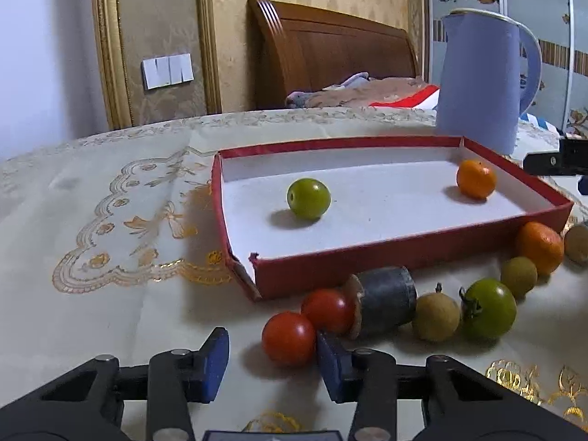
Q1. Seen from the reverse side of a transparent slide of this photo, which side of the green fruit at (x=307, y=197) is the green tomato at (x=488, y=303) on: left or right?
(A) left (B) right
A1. (A) left

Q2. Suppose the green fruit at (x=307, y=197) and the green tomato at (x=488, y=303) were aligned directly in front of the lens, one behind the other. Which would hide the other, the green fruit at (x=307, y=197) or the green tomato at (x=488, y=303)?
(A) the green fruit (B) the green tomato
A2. (B) the green tomato

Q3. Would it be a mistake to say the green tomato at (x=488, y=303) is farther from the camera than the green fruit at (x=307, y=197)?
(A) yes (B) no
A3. (A) yes

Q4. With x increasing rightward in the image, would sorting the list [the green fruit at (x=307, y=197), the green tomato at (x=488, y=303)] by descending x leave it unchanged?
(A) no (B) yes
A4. (A) no

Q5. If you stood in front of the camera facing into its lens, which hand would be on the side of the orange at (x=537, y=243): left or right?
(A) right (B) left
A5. (B) left

